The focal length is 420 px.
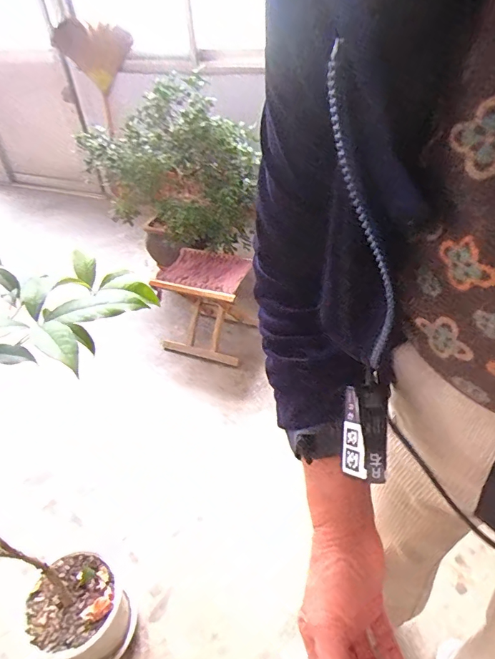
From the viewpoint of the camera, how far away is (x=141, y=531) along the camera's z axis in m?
1.104

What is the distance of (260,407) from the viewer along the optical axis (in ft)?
4.481

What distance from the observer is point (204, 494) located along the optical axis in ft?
3.863

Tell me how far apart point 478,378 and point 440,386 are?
112 mm

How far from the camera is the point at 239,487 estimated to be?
118.7 cm

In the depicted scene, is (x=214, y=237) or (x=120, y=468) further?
(x=214, y=237)

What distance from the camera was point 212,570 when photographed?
101.6 centimetres

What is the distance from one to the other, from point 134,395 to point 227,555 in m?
0.599

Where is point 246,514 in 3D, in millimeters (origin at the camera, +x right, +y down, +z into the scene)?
(-3, 491, 1126)

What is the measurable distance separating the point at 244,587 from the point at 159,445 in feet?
1.548

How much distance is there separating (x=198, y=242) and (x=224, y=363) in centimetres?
45.0

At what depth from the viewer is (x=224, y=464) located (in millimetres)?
1237

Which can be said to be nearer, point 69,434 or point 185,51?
point 69,434

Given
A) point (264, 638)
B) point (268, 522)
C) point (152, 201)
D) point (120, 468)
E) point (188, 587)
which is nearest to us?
point (264, 638)

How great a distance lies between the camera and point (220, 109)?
5.110 ft

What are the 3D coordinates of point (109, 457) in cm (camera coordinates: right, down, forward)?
(-40.1, 37.2, 122.8)

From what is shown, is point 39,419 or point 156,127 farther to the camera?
point 156,127

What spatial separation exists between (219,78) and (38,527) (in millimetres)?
1531

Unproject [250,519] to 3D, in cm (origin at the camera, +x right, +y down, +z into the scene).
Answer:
(0.8, 50.0, 111.2)

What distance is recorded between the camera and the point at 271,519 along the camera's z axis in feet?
3.637

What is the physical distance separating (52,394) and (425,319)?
3.743ft

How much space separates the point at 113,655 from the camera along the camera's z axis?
2.868 ft

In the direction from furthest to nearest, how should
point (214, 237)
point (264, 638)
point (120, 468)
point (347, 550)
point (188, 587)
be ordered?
point (214, 237) > point (120, 468) > point (188, 587) > point (264, 638) > point (347, 550)
